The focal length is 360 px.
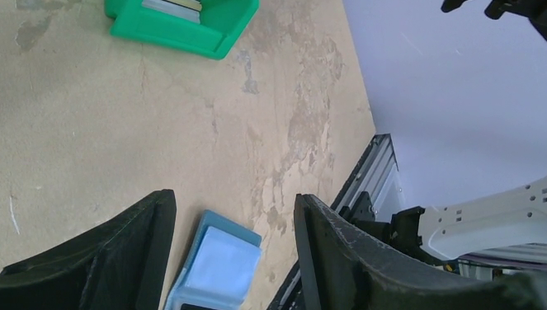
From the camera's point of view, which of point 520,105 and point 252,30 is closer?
point 252,30

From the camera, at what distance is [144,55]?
31.2 cm

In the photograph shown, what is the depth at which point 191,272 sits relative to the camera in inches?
13.03

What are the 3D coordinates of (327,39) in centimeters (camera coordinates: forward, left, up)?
(61.4, -9.3, 19.9)

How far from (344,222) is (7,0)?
264 mm

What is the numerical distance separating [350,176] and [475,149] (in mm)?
288

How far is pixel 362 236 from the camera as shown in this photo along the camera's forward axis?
98mm

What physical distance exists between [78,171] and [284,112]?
293 millimetres

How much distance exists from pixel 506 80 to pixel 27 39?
72.5 centimetres

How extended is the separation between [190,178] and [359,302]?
11.87 inches

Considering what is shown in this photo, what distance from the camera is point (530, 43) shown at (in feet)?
2.00

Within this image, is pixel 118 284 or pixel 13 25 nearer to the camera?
pixel 118 284

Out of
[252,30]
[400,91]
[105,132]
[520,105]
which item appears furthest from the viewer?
[400,91]

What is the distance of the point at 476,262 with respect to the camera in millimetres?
830

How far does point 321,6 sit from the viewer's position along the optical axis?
601 millimetres

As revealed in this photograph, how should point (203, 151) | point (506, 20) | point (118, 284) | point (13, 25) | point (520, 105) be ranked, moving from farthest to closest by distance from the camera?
point (520, 105) → point (506, 20) → point (203, 151) → point (13, 25) → point (118, 284)

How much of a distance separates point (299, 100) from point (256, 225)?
0.654ft

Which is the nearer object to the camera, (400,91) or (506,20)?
(506,20)

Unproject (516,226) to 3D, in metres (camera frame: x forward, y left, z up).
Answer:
(0.416, -0.272, -0.079)

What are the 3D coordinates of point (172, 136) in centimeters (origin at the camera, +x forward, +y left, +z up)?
(33.5, 9.7, 1.8)

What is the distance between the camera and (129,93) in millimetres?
299

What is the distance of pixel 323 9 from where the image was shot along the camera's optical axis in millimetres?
604

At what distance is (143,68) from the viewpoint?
1.019 ft
